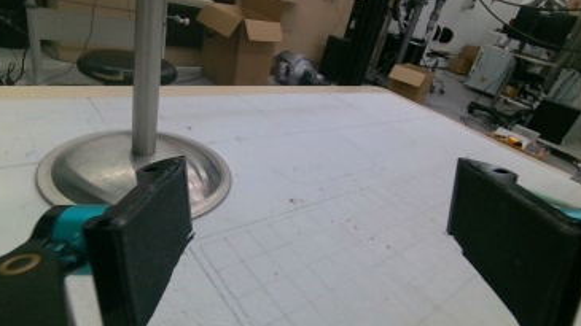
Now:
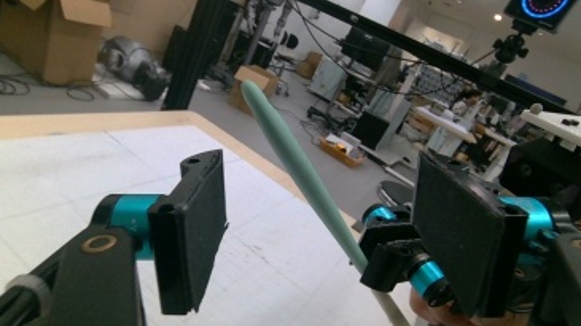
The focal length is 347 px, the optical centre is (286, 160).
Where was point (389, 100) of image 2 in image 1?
[579, 84]
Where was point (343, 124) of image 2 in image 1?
[514, 118]
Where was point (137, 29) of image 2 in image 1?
[297, 44]
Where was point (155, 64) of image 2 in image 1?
[315, 72]
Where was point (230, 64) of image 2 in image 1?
[380, 67]
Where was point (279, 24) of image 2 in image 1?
[432, 18]
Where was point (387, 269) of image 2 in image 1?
moved
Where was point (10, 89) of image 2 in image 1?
hidden
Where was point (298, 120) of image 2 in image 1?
[458, 115]
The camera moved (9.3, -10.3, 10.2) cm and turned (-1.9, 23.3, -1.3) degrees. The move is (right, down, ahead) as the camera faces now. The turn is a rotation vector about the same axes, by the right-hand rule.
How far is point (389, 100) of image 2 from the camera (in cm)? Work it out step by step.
Match in image 1: (579, 84)
Lens distortion: small
Corrected for the turn = (579, 84) rotated by (1.9, -23.3, 1.3) degrees = (394, 92)
Disparity in y = 92 - 100 = -8 px, too small to triangulate
Depth by eye ~ 363.8 cm
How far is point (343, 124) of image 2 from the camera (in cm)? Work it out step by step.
Match in image 1: (514, 118)
Lens distortion: small
Corrected for the turn = (514, 118) rotated by (1.9, -23.3, 1.3) degrees = (349, 116)
Disparity in y = 116 - 124 = -8 px, too small to triangulate
Depth by eye ~ 372.7 cm
